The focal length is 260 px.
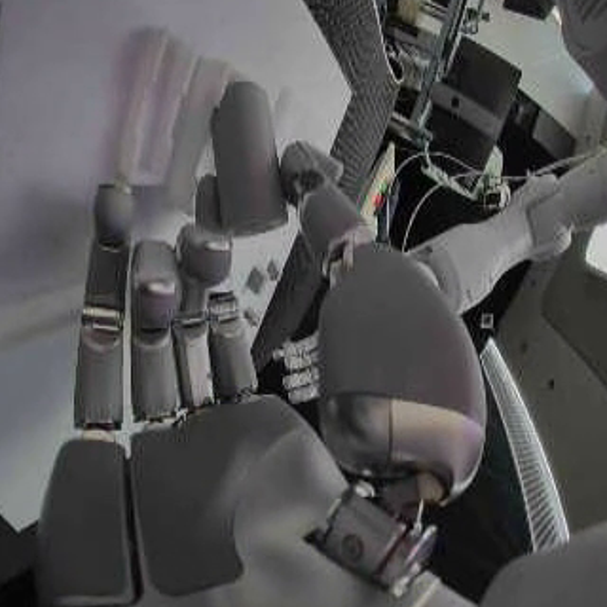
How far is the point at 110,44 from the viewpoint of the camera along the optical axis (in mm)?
54

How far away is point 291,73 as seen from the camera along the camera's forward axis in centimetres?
15.5

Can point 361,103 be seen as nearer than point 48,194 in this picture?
No

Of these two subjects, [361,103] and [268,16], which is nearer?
[268,16]

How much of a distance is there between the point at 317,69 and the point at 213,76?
128 millimetres

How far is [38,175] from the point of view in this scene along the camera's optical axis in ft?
0.180

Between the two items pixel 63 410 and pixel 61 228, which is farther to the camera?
pixel 63 410

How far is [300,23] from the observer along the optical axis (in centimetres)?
13.4

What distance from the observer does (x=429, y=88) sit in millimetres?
905

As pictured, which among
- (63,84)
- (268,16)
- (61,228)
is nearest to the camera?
(63,84)

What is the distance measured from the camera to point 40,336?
3.30 inches

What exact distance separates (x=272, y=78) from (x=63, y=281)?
0.160 m

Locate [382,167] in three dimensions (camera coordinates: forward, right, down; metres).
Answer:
(1.248, 0.433, -0.556)

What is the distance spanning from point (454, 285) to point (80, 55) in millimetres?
434

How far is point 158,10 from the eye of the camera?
61 millimetres

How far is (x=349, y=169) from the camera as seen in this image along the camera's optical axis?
1.444 feet

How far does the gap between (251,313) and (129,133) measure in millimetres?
220

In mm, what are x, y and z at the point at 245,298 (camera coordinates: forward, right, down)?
(284, -65, -4)

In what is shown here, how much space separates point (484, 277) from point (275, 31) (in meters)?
0.400

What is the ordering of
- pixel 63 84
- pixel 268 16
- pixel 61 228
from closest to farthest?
pixel 63 84
pixel 61 228
pixel 268 16

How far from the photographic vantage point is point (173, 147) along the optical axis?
10.4 cm

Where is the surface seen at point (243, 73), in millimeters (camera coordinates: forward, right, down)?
(118, -31, -106)

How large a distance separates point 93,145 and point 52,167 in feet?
0.063
